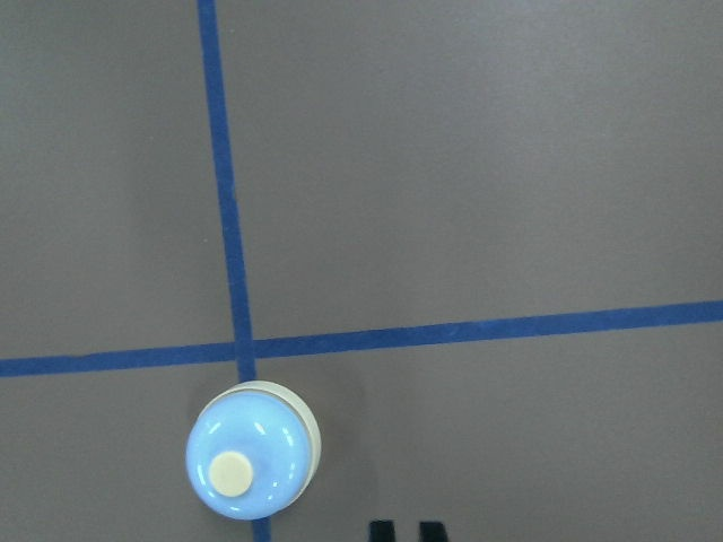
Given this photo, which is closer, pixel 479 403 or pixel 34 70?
pixel 479 403

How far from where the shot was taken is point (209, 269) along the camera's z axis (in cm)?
27.9

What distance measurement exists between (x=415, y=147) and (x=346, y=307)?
0.295 ft

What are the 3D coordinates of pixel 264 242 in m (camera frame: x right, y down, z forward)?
(-0.051, -0.014, 0.276)

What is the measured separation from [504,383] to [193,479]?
15.5 cm

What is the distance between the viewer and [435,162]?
26.6 centimetres

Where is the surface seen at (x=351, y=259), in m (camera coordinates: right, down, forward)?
(-0.005, -0.005, 0.270)

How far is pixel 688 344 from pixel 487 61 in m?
0.17

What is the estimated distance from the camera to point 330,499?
268 millimetres

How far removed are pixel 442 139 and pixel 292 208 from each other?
0.09m

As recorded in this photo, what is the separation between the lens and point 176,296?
0.28m

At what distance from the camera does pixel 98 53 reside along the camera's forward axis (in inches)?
11.48

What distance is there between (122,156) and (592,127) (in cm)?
24.8

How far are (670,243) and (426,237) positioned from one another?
0.12 meters

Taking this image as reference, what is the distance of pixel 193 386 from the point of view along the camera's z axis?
0.911 ft

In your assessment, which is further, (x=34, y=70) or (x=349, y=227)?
(x=34, y=70)

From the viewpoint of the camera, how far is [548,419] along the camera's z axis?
25.7cm

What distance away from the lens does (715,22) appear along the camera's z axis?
0.25 meters

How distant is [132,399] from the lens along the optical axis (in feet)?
0.92

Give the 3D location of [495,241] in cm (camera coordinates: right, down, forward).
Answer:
(6.7, -1.4, 26.2)

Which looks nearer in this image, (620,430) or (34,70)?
(620,430)
